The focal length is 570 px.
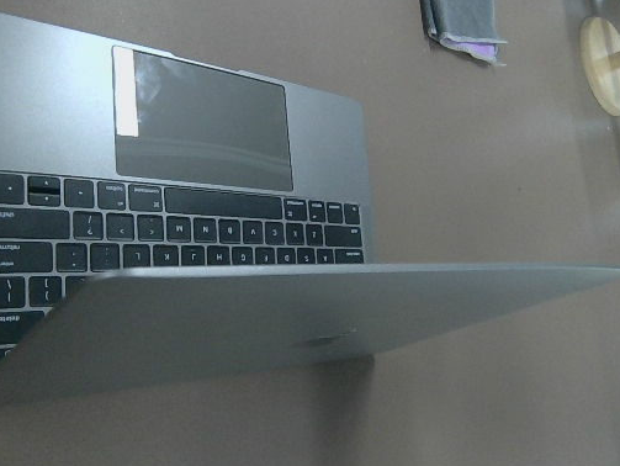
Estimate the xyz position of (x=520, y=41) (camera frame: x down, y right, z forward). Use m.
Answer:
(-0.237, 0.260, 0.718)

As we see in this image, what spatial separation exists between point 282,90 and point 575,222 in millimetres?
462

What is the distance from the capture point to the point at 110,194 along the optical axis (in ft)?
1.111

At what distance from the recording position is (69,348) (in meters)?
0.190

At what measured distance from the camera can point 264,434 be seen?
38.9 cm

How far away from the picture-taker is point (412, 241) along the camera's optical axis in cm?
52.2

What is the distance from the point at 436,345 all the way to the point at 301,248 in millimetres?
177

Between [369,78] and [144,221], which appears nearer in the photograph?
[144,221]

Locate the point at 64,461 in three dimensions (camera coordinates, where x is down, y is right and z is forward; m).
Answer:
(0.124, -0.133, 0.306)

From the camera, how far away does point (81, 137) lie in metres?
0.334

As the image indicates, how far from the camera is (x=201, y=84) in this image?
395 mm

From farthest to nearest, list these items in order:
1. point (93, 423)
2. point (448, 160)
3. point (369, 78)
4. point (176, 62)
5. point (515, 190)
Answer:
point (515, 190)
point (448, 160)
point (369, 78)
point (176, 62)
point (93, 423)

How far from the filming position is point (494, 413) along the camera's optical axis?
0.555 metres

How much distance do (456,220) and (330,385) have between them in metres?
0.227

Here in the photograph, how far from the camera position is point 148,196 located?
0.354 m

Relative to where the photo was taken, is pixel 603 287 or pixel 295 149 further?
pixel 603 287

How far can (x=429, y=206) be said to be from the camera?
1.792ft

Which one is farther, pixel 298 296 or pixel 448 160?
pixel 448 160

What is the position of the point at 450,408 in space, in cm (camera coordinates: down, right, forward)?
(15.7, 12.5, 51.6)

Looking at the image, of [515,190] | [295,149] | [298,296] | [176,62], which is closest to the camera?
[298,296]

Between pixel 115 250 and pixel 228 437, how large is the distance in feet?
0.466

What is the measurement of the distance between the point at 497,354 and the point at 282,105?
330 mm

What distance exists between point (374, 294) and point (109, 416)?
0.197m
